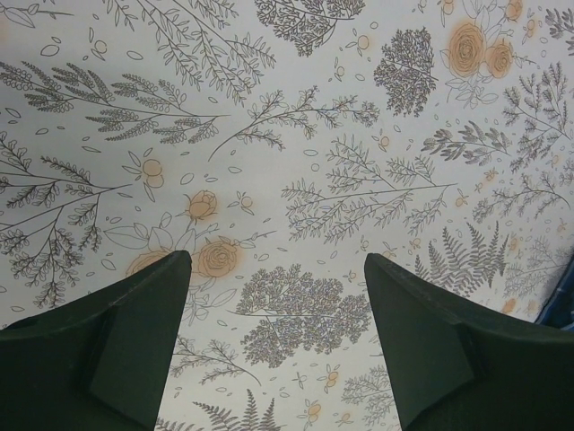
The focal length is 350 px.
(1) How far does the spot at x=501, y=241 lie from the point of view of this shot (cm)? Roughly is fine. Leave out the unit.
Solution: 36
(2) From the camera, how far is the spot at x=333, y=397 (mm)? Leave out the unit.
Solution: 325
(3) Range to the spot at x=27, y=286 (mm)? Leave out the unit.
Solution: 199
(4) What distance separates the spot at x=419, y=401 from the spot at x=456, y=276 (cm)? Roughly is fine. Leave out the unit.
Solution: 29
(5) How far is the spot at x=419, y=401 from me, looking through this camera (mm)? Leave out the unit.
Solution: 93
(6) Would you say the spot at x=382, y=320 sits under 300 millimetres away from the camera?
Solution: Yes
